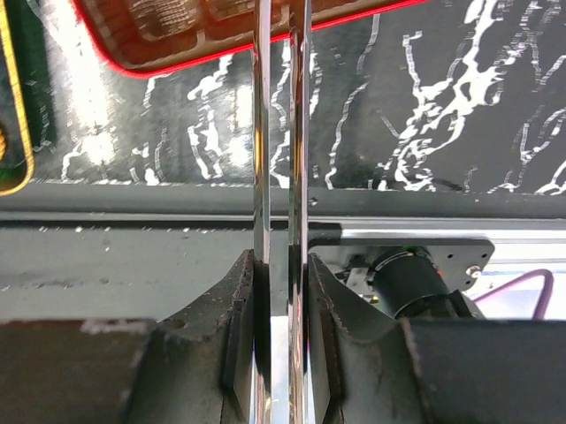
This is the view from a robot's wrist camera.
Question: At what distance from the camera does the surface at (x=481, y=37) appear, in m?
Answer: I'd say 0.24 m.

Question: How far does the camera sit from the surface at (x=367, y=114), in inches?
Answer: Estimated at 10 in.

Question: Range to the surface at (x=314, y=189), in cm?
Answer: Maybe 31 cm.

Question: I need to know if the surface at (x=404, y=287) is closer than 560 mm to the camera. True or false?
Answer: true

